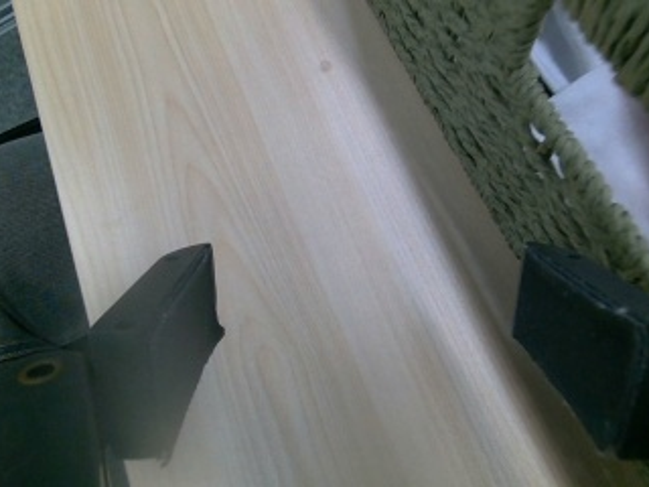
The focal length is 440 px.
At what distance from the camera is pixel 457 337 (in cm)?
17.5

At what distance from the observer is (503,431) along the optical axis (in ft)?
0.538

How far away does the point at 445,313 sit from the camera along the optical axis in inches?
7.00

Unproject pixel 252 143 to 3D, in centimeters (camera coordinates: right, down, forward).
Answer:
(-3.4, -4.8, 21.1)

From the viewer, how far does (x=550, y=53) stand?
170mm

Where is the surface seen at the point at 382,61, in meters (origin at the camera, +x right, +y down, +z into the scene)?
(0.027, -0.086, 0.209)

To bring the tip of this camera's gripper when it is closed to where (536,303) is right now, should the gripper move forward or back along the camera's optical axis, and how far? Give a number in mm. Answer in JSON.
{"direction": "back", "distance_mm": 20}

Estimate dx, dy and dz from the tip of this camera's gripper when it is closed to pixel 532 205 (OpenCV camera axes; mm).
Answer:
(58, -19, 30)

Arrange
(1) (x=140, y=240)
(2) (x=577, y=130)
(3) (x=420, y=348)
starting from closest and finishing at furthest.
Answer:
(2) (x=577, y=130), (3) (x=420, y=348), (1) (x=140, y=240)

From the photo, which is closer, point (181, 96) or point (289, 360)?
point (289, 360)

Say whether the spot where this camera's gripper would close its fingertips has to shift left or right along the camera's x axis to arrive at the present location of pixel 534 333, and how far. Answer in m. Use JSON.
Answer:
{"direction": "right", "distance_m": 0.036}

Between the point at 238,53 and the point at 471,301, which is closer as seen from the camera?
the point at 471,301

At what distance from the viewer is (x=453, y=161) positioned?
7.54 inches

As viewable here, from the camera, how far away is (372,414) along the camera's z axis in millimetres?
174

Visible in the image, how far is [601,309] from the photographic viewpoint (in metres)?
0.073

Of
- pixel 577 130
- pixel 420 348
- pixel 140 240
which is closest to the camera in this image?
pixel 577 130

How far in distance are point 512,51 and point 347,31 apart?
0.121 metres

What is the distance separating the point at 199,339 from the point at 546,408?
0.137 m

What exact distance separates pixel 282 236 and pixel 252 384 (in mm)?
65

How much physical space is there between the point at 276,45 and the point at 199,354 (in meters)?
0.179

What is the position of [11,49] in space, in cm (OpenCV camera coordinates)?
(-82.1, -50.8, 114.8)

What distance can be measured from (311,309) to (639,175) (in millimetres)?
132

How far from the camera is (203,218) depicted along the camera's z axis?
20.7 centimetres

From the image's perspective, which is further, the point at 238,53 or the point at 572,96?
the point at 238,53

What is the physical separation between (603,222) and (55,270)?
337mm

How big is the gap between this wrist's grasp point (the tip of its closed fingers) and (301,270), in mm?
83

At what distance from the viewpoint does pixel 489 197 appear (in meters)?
0.175
